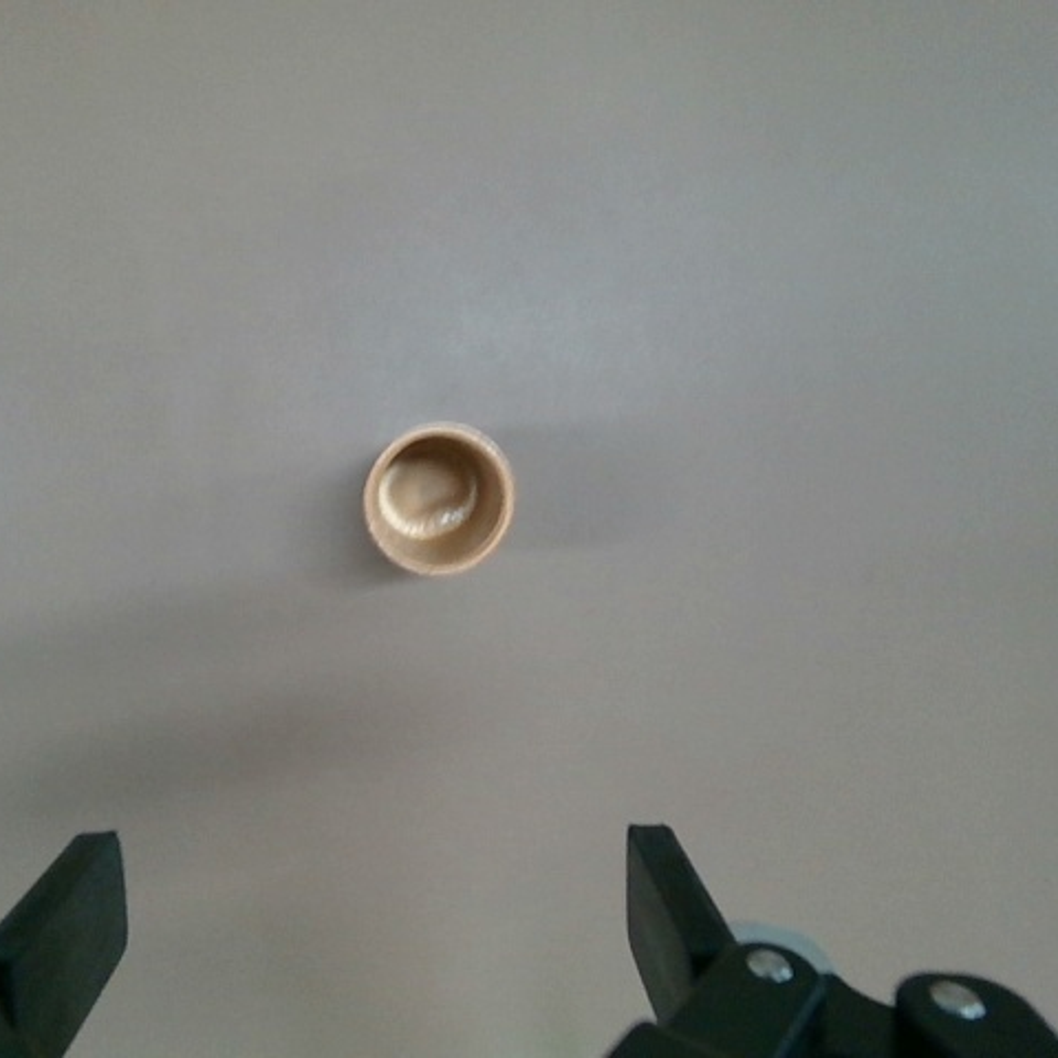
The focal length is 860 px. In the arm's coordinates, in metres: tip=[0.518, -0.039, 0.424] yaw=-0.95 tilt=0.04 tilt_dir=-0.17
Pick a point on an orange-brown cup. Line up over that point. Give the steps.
Orange-brown cup: at (439, 490)
Where the gripper would land: (392, 567)
Offset right in the picture ≈ 0.032 m
Offset up in the picture ≈ 0.053 m
Picture right, in the arm's axes = (cos(yaw), sin(yaw)) = (cos(-0.95), sin(-0.95)) = (0.582, -0.813)
Picture up, in the arm's axes = (-sin(yaw), cos(yaw)) = (0.813, 0.582)
Move = offset right · picture right + offset up · picture up = 0.032 · (0.582, -0.813) + 0.053 · (0.813, 0.582) = (0.062, 0.005) m
New position = tip + move = (0.518, -0.039) + (0.062, 0.005) = (0.580, -0.034) m
Length of the move = √(0.062² + 0.005²) = 0.062 m
Lined up already (within 0.02 m)? 0.062 ≥ 0.02, so no
